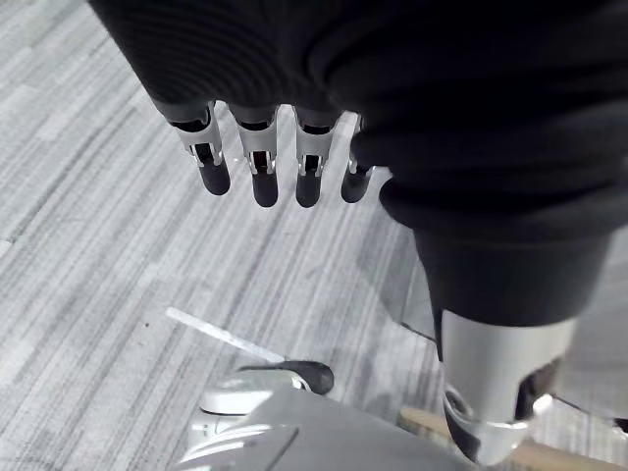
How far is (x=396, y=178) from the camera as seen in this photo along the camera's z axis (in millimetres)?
67

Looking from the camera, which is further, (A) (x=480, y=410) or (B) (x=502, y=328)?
(A) (x=480, y=410)

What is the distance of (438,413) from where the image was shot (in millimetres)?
583

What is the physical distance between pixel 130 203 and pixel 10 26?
1.955 ft

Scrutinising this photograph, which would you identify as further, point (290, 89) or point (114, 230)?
point (114, 230)

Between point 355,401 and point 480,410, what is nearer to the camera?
point 480,410

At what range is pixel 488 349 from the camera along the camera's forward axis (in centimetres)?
7.2

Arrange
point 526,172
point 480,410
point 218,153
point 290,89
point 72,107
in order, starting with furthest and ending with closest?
point 72,107, point 218,153, point 480,410, point 290,89, point 526,172

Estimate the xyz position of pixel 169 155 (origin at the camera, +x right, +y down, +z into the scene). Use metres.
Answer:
(-0.341, -0.200, 0.668)

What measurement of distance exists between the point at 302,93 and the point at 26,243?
28.29 inches

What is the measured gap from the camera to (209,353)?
54.3cm

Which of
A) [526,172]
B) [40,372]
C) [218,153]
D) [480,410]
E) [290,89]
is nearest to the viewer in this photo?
[526,172]

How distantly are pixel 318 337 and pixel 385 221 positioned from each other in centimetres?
31.7

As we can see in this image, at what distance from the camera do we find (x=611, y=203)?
44mm

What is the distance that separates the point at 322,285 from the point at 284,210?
191mm

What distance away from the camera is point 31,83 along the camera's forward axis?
0.665 m

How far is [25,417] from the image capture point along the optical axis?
0.460 meters

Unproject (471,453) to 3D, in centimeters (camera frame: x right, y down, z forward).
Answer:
(6.3, 8.8, 12.5)

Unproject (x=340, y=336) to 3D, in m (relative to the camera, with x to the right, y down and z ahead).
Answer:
(0.038, 0.185, 0.599)

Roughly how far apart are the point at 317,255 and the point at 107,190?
45.4cm

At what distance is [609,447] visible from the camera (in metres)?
0.615

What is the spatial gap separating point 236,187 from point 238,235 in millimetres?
118

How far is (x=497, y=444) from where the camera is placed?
116mm
